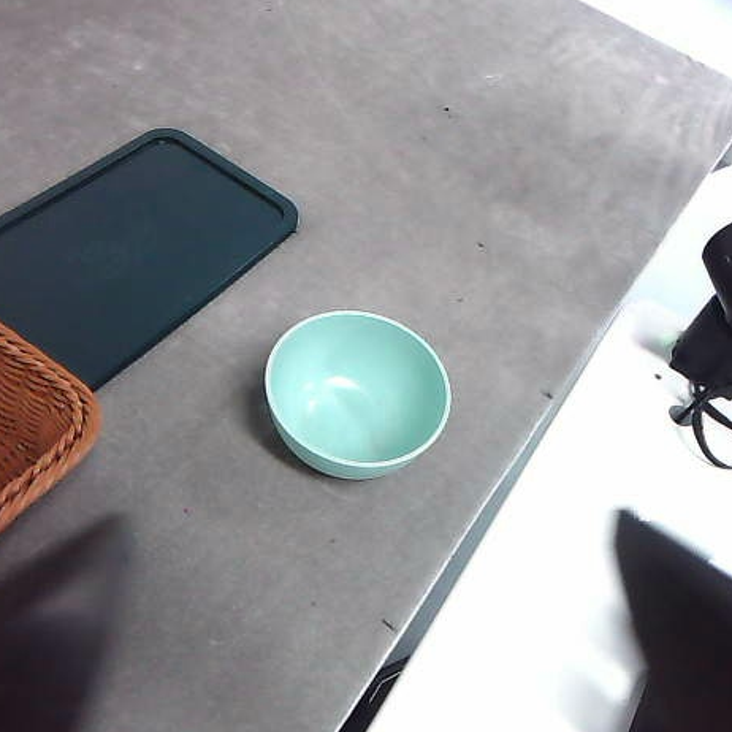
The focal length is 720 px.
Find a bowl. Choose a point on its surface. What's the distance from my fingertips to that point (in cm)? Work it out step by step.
Where the fingertips would meet: at (377, 528), depth ≈ 12.3 cm
Bowl: at (357, 390), depth ≈ 51.7 cm
Forward = object depth - fingertip depth = 51.7 - 12.3 = 39.4 cm
Right of the fingertips ≈ -1.1 cm
Down from the fingertips ≈ -0.5 cm
Total distance = √(forward² + right² + down²) = √(39.4² + (-1.1)² + (-0.5)²) = 39.4 cm
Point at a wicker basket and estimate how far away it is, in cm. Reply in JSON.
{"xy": [5, 422], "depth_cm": 44.1}
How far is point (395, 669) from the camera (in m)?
0.418
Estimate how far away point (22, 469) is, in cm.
43.5
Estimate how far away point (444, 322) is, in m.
0.585
